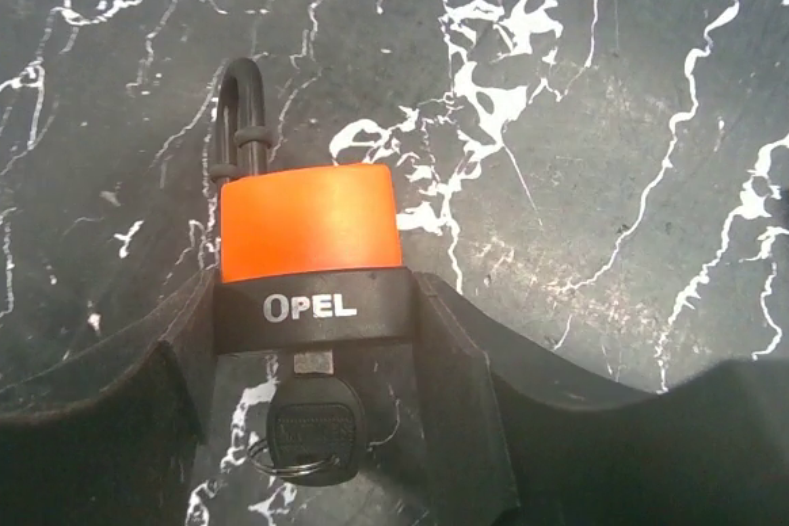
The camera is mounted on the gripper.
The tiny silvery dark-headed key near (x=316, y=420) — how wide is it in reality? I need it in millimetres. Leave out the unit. 22
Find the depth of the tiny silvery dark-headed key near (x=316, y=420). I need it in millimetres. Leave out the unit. 131
